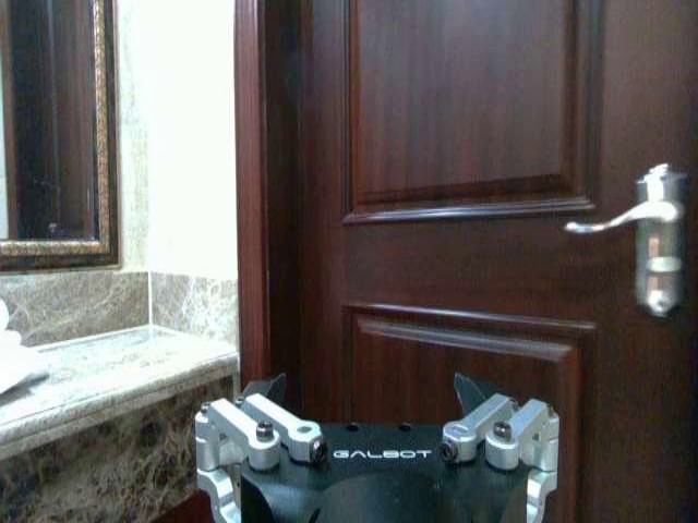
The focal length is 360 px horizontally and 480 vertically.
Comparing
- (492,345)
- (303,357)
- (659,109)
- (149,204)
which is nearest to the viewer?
(659,109)

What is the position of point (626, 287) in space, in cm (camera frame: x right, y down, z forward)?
(38.2, 2.2, 49.1)

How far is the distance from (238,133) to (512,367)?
624mm

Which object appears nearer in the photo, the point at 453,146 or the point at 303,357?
the point at 453,146

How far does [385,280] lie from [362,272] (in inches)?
2.13

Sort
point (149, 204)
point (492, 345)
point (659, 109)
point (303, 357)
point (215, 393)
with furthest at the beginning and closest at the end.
point (149, 204)
point (303, 357)
point (215, 393)
point (492, 345)
point (659, 109)

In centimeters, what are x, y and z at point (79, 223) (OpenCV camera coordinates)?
(-66.8, -7.7, 87.4)

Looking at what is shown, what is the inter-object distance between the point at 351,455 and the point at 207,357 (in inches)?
26.89

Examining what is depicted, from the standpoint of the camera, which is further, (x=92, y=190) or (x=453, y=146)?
(x=92, y=190)

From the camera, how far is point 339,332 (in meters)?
0.772

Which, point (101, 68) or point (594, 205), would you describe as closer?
point (594, 205)

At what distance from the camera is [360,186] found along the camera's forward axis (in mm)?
735

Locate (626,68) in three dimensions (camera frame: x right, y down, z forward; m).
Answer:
(0.377, -0.202, 0.486)

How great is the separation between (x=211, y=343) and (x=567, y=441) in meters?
0.702

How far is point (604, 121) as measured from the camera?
1.645 ft

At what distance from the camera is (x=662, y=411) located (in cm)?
47.1

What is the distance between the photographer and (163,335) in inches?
34.65

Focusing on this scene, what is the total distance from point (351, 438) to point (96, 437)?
2.052ft

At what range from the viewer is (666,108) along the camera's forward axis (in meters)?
0.463

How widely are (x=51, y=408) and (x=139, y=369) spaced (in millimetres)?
151

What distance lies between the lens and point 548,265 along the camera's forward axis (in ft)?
1.794

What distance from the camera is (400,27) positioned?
2.207 feet

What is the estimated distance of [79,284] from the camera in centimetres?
84.5
